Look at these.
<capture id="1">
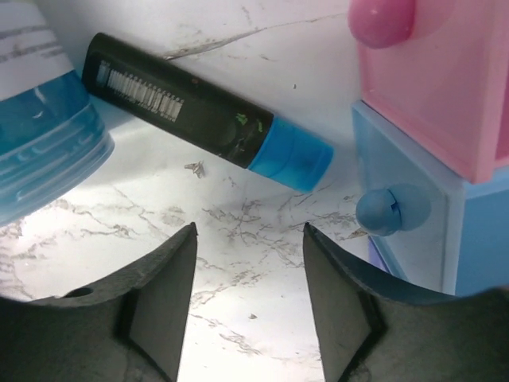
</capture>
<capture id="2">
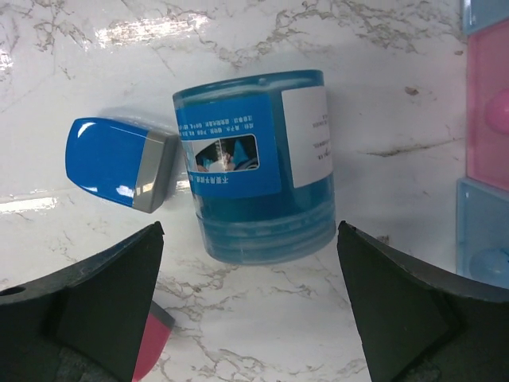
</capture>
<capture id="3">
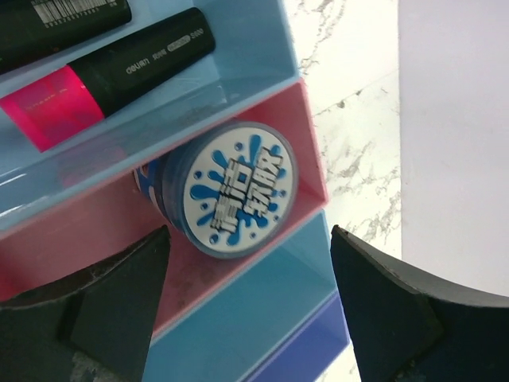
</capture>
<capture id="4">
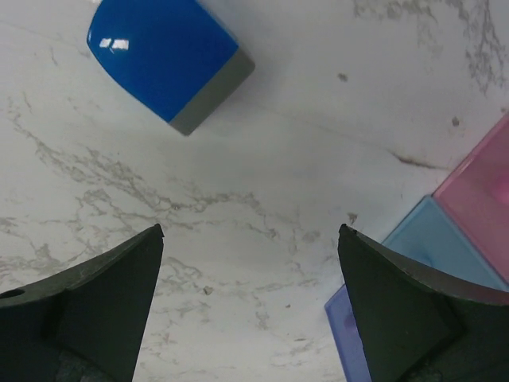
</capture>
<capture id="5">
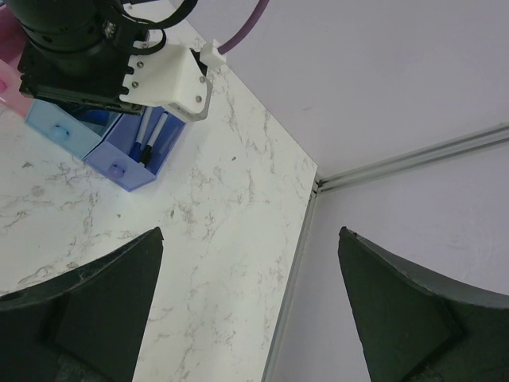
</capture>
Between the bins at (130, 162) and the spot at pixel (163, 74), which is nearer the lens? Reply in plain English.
That's the spot at pixel (163, 74).
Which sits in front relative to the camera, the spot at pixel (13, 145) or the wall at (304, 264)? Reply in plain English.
It looks like the spot at pixel (13, 145) is nearer.
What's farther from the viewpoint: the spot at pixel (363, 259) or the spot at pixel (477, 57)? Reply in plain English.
The spot at pixel (477, 57), it's more distant.
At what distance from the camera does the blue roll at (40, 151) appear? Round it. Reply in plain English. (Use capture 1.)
9 centimeters.
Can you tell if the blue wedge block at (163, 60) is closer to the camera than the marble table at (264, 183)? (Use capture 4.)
yes
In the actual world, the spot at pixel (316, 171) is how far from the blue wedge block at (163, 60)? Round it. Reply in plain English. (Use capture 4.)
Straight line: 11 centimeters.
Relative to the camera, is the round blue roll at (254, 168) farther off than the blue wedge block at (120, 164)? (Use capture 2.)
no
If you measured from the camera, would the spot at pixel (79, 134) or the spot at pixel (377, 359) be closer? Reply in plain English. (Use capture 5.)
the spot at pixel (377, 359)
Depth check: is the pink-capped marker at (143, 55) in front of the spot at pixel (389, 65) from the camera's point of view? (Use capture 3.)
yes
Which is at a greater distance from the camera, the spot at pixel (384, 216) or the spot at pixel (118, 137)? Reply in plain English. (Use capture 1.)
The spot at pixel (118, 137) is deeper.
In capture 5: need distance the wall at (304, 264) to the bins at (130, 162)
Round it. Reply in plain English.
I get 46 centimeters.
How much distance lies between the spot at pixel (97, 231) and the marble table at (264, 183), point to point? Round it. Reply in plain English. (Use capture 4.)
Best guess: 11 centimeters.
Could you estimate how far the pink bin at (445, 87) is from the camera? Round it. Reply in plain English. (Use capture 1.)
It's about 7 centimeters away.
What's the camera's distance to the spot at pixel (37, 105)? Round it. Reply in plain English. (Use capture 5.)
It's about 33 centimeters away.
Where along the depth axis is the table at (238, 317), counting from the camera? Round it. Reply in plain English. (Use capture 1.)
It's 21 centimeters away.
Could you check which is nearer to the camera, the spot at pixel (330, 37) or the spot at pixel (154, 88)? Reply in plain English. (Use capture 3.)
It looks like the spot at pixel (154, 88) is nearer.
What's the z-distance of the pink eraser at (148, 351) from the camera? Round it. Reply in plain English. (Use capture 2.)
18 centimeters or so.
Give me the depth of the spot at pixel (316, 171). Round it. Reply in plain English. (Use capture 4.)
Close to 19 centimeters.
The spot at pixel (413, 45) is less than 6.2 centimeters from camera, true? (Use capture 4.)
no
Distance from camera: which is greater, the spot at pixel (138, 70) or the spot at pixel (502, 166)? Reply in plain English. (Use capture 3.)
The spot at pixel (502, 166) lies farther out.
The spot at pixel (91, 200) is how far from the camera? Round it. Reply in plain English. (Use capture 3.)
Maybe 17 centimeters.
